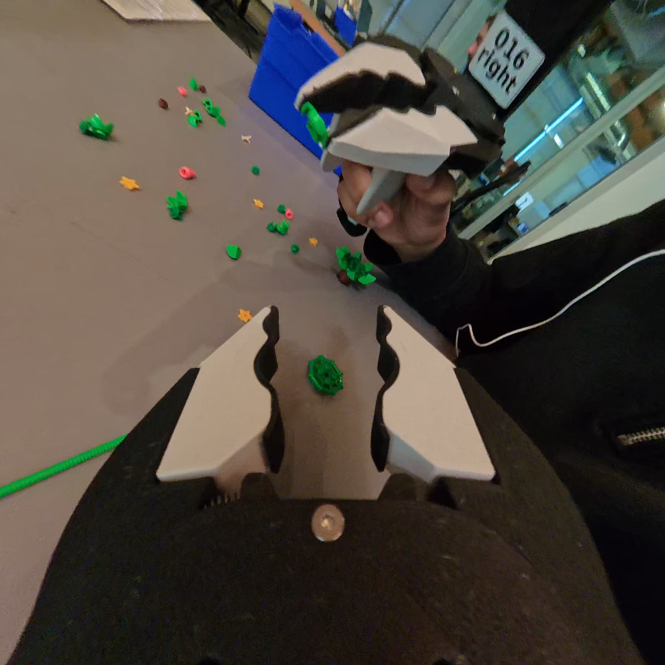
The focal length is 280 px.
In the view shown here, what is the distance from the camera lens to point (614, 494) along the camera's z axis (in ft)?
0.55

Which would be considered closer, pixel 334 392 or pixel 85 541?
pixel 85 541

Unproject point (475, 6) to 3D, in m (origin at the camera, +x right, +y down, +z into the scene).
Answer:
(2.221, -5.077, 4.348)

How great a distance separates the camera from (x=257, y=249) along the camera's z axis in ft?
0.77

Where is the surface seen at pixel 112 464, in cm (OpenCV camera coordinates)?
(-5.0, 3.0, 6.3)

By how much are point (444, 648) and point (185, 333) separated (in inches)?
6.25

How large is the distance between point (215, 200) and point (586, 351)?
0.33 m

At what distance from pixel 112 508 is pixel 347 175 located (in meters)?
0.22

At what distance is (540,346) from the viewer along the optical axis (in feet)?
0.82

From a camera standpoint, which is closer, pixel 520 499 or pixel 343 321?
pixel 520 499

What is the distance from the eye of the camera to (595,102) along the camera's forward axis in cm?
385.7

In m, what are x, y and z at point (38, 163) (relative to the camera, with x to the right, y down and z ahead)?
(-0.163, -0.094, 0.155)

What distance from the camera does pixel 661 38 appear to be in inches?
103.93

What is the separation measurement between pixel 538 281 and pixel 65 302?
1.285 ft

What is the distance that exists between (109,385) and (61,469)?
35 mm

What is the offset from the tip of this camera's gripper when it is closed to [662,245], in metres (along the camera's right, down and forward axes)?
(0.274, -0.058, 0.079)

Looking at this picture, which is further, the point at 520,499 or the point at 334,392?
the point at 334,392

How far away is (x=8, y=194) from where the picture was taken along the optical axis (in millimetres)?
137

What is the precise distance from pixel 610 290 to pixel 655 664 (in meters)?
0.24

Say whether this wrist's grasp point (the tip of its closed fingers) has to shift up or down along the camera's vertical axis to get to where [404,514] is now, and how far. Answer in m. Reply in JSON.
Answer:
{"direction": "down", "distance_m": 0.048}

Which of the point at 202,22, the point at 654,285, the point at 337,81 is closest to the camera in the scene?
the point at 337,81

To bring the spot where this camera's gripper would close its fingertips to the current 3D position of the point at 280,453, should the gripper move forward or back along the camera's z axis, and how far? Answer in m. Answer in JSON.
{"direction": "back", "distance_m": 0.079}

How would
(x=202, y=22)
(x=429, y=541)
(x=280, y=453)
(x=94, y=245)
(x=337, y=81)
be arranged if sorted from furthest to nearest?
1. (x=202, y=22)
2. (x=94, y=245)
3. (x=337, y=81)
4. (x=280, y=453)
5. (x=429, y=541)

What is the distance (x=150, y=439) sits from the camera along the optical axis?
0.226 ft

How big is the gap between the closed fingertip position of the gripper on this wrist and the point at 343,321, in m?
0.10

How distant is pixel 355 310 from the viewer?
280 mm

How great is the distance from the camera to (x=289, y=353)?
0.642 ft
